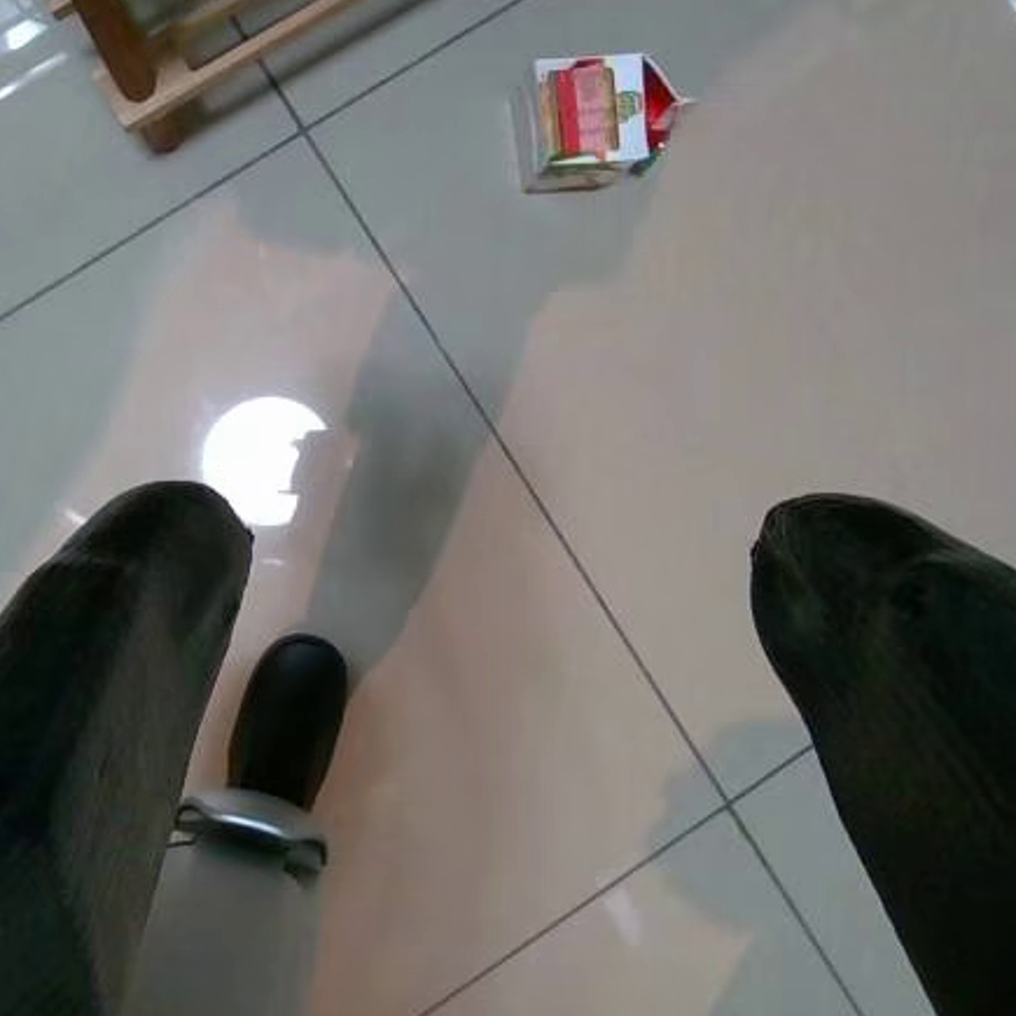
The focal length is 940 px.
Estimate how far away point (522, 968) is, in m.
0.677
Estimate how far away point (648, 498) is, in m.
0.684
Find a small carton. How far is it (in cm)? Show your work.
Position in the image: (592, 115)
Edges: (517, 127), (675, 116)
Size in the image = sqrt((675 - 517)^2 + (127 - 116)^2) = 158 px
Actual size: about 10.7 cm
Depth = focal length * actual size / size in the image = 940 * 10.7 / 158 = 63.7 cm
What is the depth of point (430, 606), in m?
0.667
